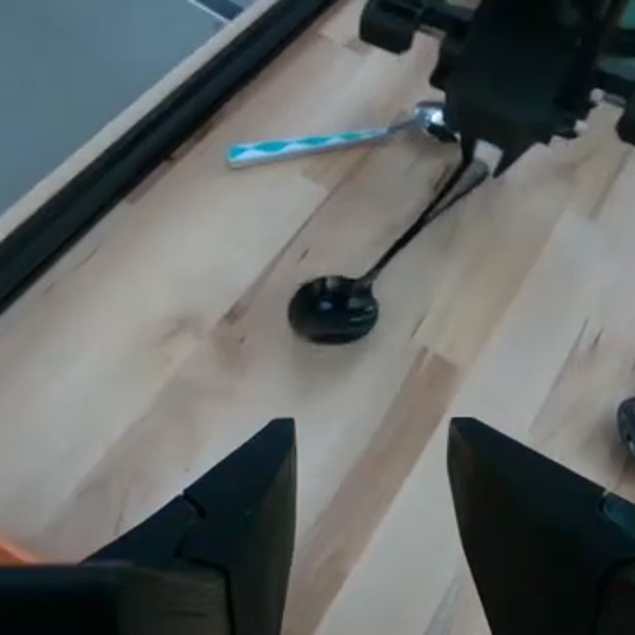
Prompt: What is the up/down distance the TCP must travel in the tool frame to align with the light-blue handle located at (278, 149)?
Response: 4 centimeters up

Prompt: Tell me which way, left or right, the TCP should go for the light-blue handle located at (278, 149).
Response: Left

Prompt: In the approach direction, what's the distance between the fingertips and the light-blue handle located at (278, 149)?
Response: 31 centimeters

